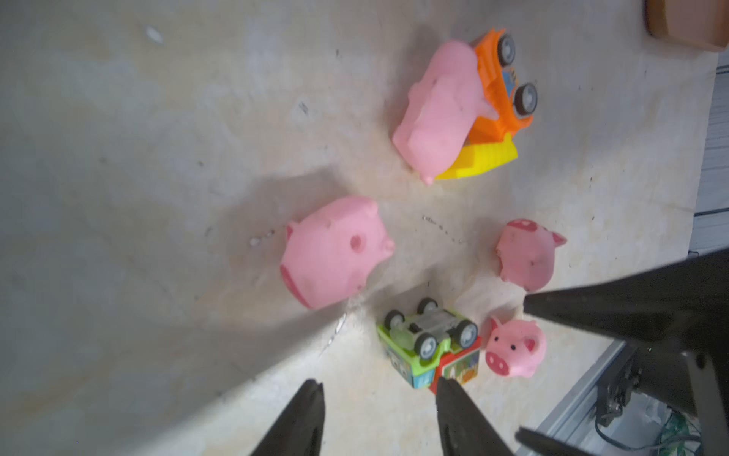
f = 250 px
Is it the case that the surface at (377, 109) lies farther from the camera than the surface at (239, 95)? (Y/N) Y.
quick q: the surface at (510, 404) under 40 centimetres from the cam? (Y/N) Y.
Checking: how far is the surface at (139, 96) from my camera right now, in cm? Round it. 7
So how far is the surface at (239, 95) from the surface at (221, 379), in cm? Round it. 10
